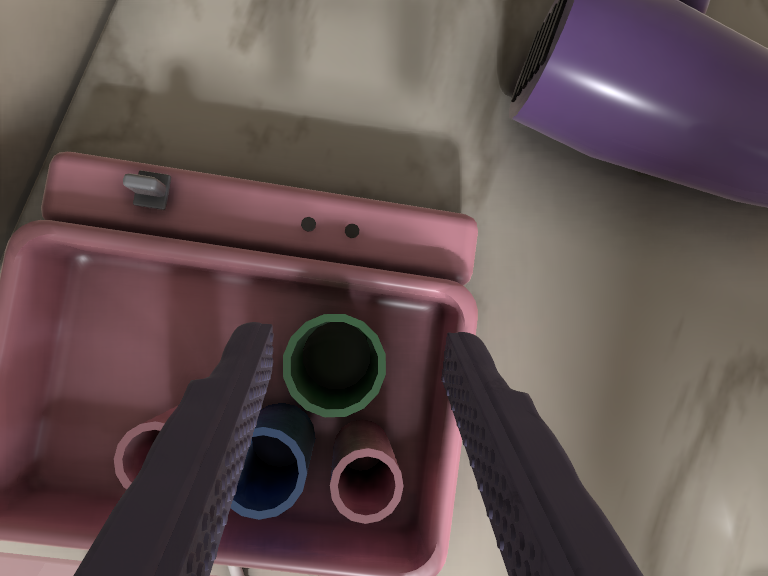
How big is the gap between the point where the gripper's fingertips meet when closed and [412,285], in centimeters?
6.6

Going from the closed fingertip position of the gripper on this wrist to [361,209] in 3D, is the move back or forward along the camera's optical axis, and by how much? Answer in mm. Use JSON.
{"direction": "forward", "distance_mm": 74}

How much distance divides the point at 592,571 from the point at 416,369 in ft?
0.61

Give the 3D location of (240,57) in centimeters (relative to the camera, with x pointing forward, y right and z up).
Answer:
(28.7, -7.9, 12.6)

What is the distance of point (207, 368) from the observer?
0.26 m

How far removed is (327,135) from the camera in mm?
288

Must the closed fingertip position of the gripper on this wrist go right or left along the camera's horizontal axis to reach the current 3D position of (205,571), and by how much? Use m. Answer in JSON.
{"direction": "left", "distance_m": 0.023}

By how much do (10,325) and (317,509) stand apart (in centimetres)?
15.7

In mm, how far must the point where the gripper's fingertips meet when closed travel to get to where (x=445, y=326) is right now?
98

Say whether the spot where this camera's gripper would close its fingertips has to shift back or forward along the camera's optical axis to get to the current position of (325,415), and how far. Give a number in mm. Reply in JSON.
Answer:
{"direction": "forward", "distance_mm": 33}

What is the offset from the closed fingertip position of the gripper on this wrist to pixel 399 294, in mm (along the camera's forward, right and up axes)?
(83, 15, 17)

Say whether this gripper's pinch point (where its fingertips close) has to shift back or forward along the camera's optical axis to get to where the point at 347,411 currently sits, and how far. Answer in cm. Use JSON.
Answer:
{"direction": "forward", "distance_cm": 3.3}

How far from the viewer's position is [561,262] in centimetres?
29.3

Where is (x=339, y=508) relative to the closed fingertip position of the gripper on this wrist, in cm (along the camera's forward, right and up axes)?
(3.1, -0.9, -6.3)

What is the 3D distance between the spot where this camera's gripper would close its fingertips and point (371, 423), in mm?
102

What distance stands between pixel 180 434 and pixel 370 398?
0.344 ft

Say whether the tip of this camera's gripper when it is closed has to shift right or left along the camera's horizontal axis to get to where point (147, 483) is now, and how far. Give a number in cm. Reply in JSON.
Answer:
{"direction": "left", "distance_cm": 3.3}

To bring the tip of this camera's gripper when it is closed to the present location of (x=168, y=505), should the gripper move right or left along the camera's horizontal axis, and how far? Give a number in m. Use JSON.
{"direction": "left", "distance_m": 0.027}

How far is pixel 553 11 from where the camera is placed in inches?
10.00

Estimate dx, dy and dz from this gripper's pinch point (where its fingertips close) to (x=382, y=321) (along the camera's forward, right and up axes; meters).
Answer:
(0.097, 0.007, 0.003)
